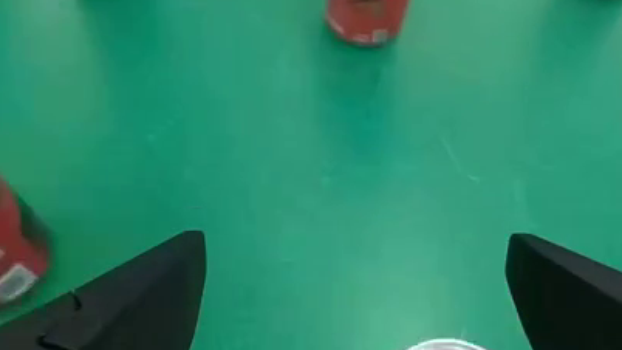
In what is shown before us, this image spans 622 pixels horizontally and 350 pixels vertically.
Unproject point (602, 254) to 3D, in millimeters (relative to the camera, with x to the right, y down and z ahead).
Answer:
(193, 53, 329)

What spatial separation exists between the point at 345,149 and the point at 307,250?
0.273 ft

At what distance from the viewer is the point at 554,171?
1.188 feet

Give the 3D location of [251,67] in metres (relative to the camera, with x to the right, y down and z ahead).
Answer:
(-0.046, -0.084, 0.393)

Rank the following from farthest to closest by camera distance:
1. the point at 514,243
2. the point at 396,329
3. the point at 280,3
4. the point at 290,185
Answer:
the point at 280,3
the point at 290,185
the point at 396,329
the point at 514,243

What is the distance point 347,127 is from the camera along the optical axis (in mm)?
369

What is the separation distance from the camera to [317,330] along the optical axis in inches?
11.29

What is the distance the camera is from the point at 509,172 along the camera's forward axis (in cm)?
35.8

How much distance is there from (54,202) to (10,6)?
19.7 centimetres

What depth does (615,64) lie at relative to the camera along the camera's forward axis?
0.422 meters

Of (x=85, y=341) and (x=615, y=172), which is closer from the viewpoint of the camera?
(x=85, y=341)

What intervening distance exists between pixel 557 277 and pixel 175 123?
31.3 cm

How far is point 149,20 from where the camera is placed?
0.411 metres

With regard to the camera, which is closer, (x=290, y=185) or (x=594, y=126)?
(x=290, y=185)

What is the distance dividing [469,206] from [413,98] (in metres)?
0.098

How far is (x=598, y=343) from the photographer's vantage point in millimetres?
77

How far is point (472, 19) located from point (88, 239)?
35.4cm

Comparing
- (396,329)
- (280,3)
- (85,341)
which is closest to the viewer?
(85,341)

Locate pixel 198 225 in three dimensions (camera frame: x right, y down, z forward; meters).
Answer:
(-0.071, 0.032, 0.321)

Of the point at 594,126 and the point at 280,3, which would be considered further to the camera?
the point at 280,3

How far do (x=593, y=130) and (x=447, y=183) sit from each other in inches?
5.29

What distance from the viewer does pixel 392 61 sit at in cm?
40.6

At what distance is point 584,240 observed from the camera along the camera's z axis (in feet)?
1.094
